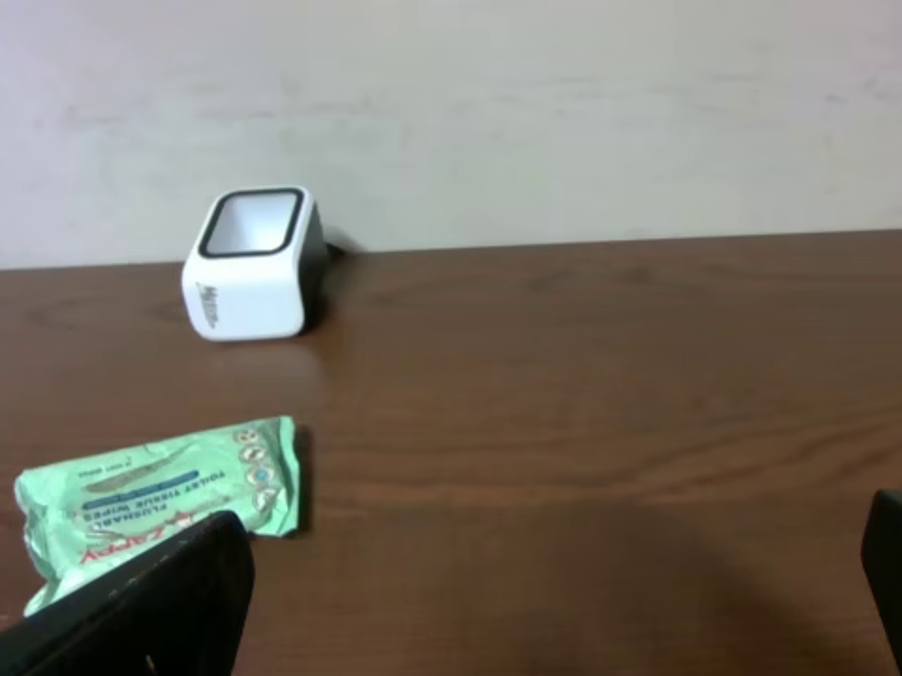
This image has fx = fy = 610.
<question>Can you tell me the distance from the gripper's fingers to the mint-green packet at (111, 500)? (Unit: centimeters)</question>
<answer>28.3 cm</answer>
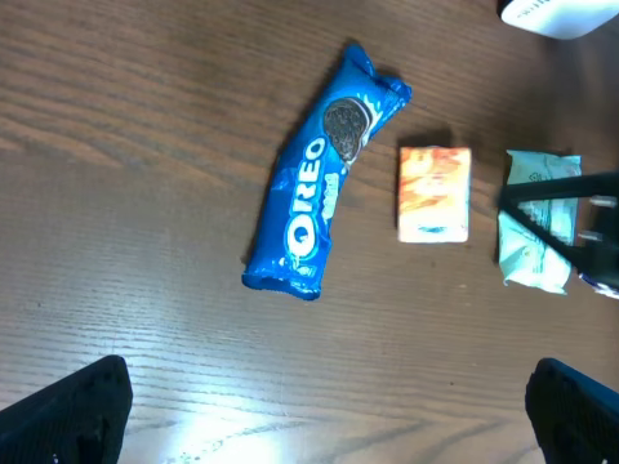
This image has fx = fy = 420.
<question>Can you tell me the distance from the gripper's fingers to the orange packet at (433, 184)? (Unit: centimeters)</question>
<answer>26.1 cm</answer>
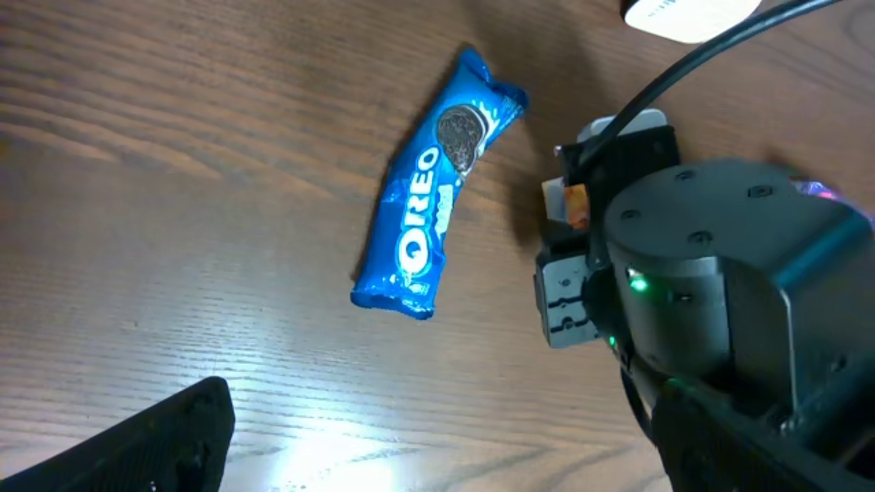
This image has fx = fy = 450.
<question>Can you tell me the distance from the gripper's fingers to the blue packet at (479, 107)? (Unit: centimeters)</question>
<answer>24.5 cm</answer>
